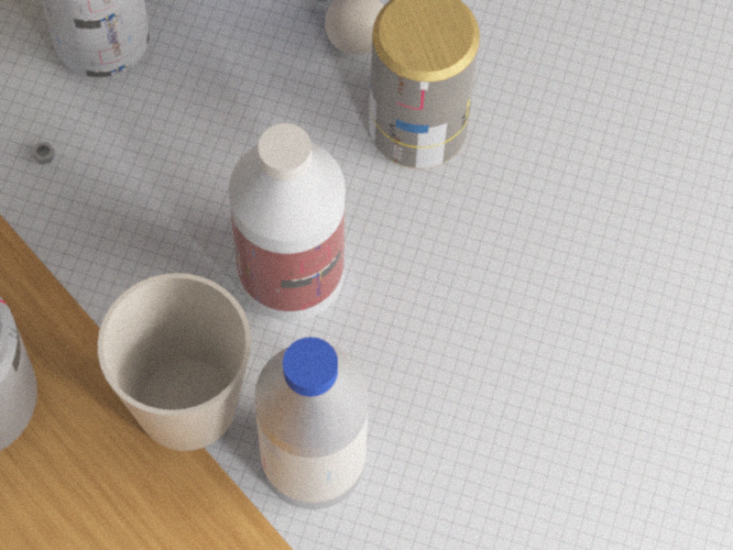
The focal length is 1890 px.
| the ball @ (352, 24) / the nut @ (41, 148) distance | 22.1 cm |
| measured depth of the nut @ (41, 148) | 125.4 cm |
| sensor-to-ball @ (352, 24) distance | 125.6 cm |
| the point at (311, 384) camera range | 101.8 cm |
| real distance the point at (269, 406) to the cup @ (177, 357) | 15.1 cm |
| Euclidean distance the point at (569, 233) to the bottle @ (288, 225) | 22.8 cm |
